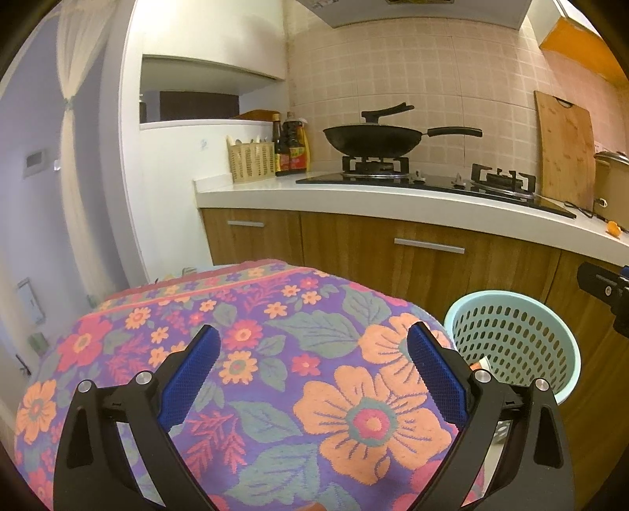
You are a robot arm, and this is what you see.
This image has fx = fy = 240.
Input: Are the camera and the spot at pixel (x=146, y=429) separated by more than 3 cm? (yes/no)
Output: Yes
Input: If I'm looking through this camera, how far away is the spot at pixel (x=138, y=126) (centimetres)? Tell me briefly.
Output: 46.5 cm.
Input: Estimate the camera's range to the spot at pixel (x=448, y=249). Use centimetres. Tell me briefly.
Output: About 41.1 cm.
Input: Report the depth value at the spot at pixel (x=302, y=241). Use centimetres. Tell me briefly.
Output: About 58.9 cm.
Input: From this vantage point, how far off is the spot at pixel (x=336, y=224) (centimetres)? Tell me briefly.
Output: Its depth is about 52.4 cm.
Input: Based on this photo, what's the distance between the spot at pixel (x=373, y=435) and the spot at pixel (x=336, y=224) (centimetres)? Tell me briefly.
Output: About 43.5 cm.
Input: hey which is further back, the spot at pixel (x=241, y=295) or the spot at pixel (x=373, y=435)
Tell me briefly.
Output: The spot at pixel (x=241, y=295) is farther.
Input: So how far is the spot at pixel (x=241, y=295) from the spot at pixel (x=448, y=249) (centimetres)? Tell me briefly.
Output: Roughly 37.5 cm in a straight line.
